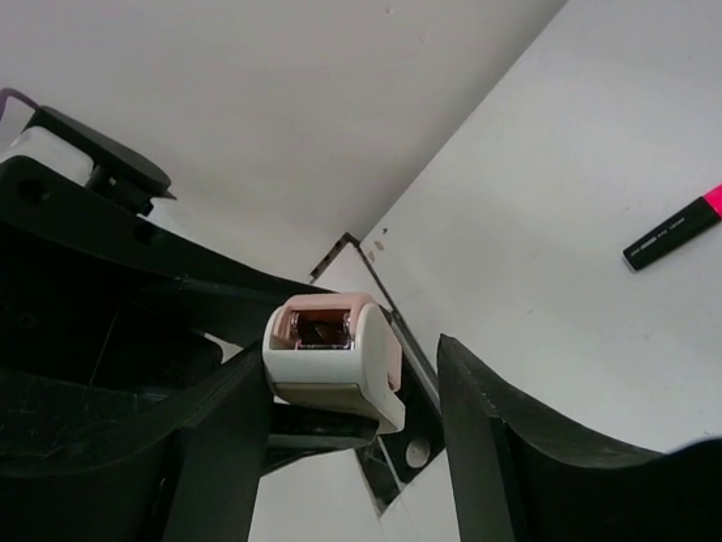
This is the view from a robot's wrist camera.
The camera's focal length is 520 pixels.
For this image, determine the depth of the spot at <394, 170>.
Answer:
78.0cm
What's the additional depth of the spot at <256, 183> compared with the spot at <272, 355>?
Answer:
60.3cm
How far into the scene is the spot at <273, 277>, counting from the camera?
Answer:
17.0cm
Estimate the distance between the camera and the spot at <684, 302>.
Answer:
38.3cm
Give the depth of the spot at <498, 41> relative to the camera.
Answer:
72.1cm
